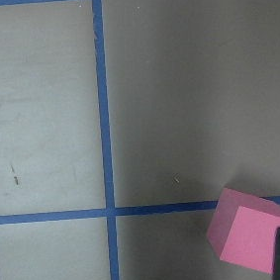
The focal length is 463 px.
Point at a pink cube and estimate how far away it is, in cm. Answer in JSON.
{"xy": [250, 230], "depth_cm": 45.2}
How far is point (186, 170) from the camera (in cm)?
50.6
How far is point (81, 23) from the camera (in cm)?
48.1
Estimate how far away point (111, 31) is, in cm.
48.2
